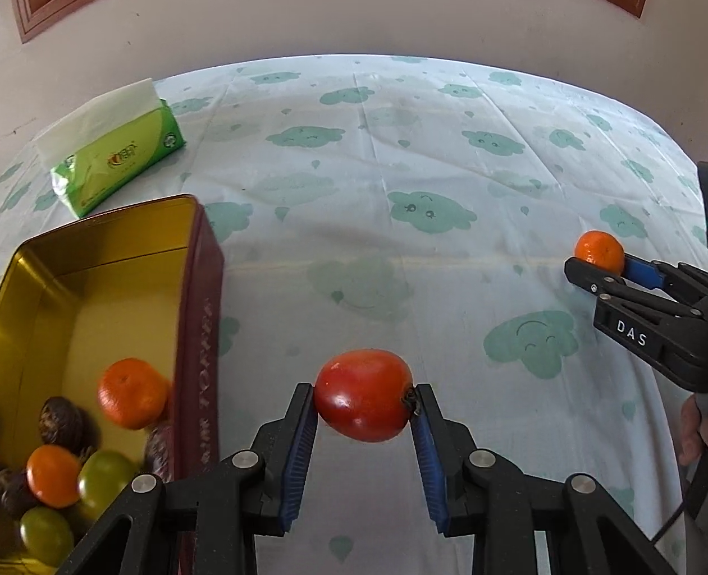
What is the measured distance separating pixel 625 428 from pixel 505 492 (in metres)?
0.172

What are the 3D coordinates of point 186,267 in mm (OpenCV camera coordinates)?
(-81, -11, 154)

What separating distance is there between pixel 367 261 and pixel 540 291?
0.119m

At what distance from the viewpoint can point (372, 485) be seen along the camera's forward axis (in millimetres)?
145

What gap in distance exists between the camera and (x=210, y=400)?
155 millimetres

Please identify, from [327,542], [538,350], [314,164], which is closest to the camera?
[327,542]

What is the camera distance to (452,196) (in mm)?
258

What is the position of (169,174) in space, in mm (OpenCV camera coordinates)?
(-173, -108, 279)

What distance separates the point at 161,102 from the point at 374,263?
10.22 inches

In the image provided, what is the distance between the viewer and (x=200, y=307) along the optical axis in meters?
0.164

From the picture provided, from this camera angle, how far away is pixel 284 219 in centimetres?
24.1

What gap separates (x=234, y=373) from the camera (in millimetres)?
176

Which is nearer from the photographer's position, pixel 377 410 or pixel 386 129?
pixel 377 410

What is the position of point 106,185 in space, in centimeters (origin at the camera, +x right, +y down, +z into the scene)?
(-23.1, -9.8, 25.3)

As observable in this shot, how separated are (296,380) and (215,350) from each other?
0.048 m

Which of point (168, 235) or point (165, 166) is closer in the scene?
point (168, 235)

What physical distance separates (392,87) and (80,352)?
1.384 ft

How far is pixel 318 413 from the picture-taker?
109mm

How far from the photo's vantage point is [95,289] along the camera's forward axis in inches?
8.05

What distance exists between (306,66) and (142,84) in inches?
9.90

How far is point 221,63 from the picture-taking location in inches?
24.06

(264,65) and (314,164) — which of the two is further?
(264,65)

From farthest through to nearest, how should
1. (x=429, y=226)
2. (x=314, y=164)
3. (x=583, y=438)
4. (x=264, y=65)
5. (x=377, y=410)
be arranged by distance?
(x=264, y=65)
(x=314, y=164)
(x=429, y=226)
(x=583, y=438)
(x=377, y=410)
